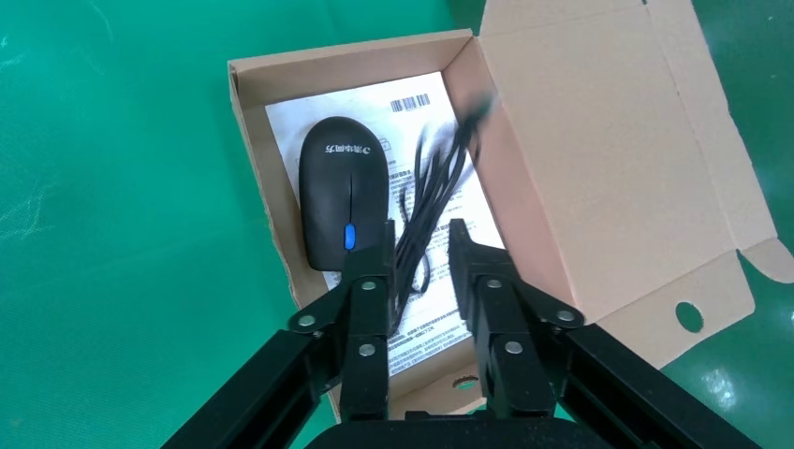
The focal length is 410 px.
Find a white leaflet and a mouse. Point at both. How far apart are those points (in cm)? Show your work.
White leaflet: at (412, 113), depth ≈ 31.8 cm
Mouse: at (344, 192), depth ≈ 26.3 cm
Difference across the image ≈ 8.0 cm
Depth difference = 31.8 − 26.3 = 5.5 cm
Total distance = √(difference across the image² + depth difference²) = √(8.0² + 5.5²) = 9.7 cm
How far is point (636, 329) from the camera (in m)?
0.298
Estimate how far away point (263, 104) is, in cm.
27.9
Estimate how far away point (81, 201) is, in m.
0.239
